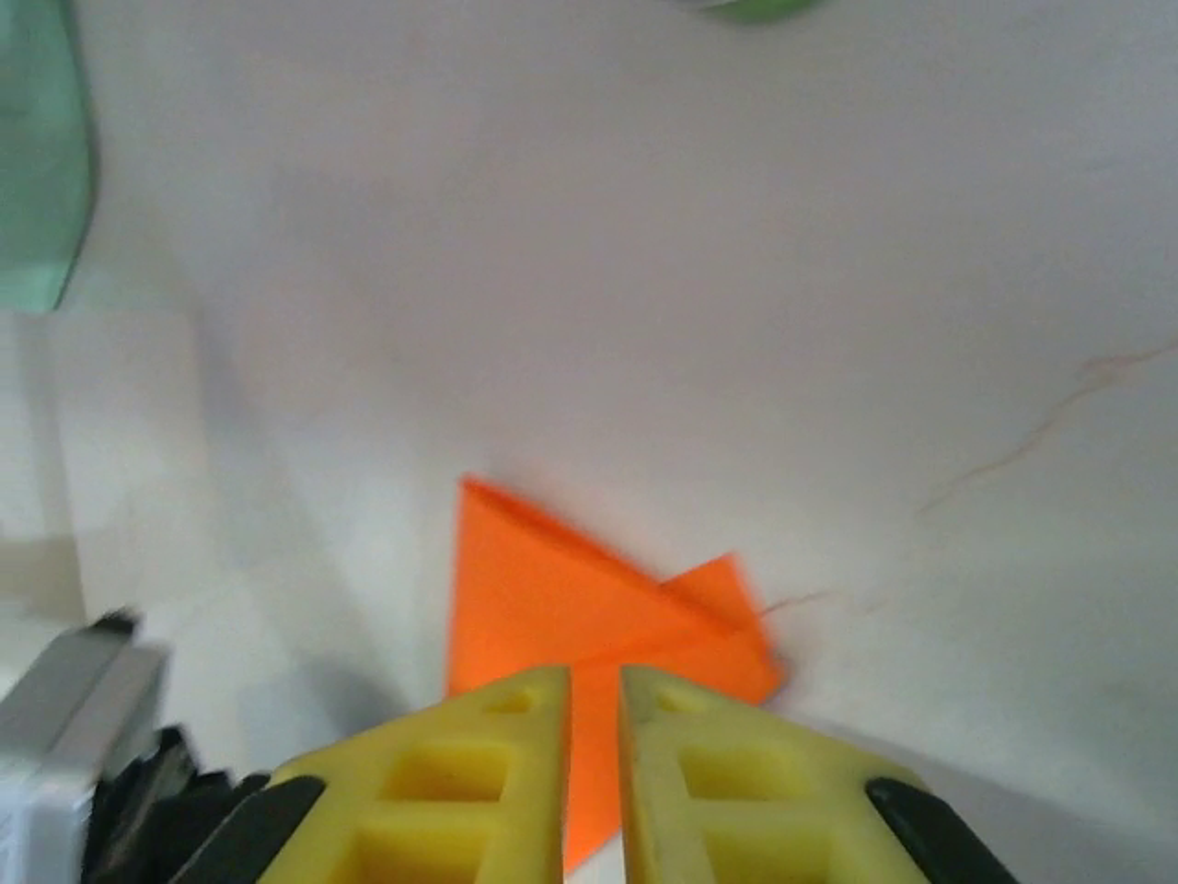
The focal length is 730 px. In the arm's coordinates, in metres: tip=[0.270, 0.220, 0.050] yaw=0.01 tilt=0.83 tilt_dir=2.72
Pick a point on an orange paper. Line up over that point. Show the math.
Orange paper: at (545, 597)
Going straight down, the gripper lands at: (767, 613)
Gap right in the image ≈ -0.056 m
Gap up in the image ≈ -0.012 m (measured in the arm's xy plane; from this camera angle, the point appears above the landing spot)
Image right, in the arm's axes = (cos(yaw), sin(yaw)) = (cos(0.01), sin(0.01)) = (1.000, 0.010)
Image up, in the arm's axes = (-sin(yaw), cos(yaw)) = (-0.010, 1.000)
Move = gap right × image right + gap up × image up = -0.056 × (1.000, 0.010) + (-0.012) × (-0.010, 1.000) = (-0.056, -0.013) m
Target = tip + move = (0.270, 0.220) + (-0.056, -0.013) = (0.214, 0.207) m
Distance to move = √((-0.056)² + (-0.013)²) = 0.057 m
Lined up to begin with (within 0.02 m)? 0.057 ≥ 0.02, so no
